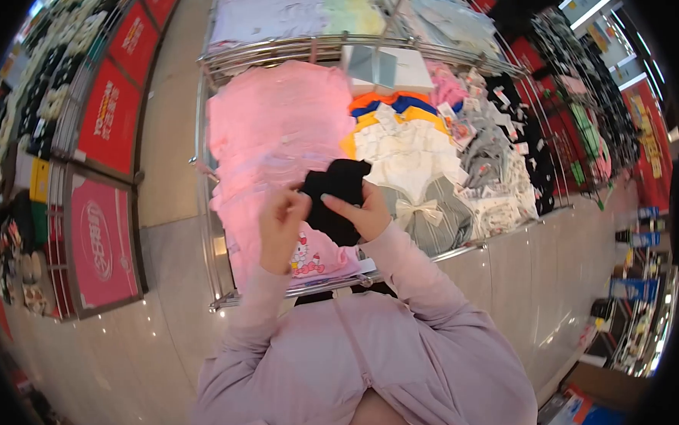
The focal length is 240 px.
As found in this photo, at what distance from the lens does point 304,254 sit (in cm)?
63.0

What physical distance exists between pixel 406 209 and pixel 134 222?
158.3cm

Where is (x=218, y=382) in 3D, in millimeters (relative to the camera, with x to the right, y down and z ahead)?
(-165, 237, 231)

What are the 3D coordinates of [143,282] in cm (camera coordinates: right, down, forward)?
(-132.3, 47.5, 113.0)

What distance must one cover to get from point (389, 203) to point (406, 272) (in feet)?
1.197

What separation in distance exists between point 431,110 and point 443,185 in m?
0.283

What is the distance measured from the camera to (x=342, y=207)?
0.313 meters

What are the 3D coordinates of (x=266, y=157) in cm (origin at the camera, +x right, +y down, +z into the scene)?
(-20.4, -15.4, 62.2)

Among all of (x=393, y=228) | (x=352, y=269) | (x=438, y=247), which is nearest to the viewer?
(x=393, y=228)

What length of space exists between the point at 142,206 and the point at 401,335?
5.823 feet

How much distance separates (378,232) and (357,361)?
0.170 meters

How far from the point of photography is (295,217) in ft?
0.992

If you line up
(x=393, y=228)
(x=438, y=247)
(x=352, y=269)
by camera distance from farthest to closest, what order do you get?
(x=438, y=247)
(x=352, y=269)
(x=393, y=228)

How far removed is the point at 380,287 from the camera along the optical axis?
20.83 inches

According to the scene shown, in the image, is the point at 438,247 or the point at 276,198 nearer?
the point at 276,198

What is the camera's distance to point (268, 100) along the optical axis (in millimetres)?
653

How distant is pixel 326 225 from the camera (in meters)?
0.391

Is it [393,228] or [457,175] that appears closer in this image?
[393,228]

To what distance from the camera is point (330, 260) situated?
1.986ft

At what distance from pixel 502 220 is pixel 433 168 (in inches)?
12.80

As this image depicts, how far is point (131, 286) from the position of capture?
958 mm

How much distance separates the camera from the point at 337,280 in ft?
1.915
